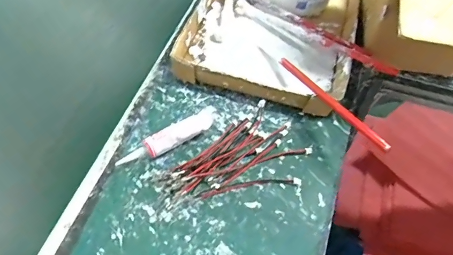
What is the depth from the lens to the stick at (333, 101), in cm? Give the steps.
Opposite edges: (280, 61), (389, 150)
Actual size across the line of sight ≈ 17.2 cm
Size in pixels = sqrt((389 - 280)^2 + (150 - 61)^2) = 141 px
Focal length ≈ 380 px
Depth = focal length * actual size / size in pixels = 380 * 17.2 / 141 = 46.4 cm
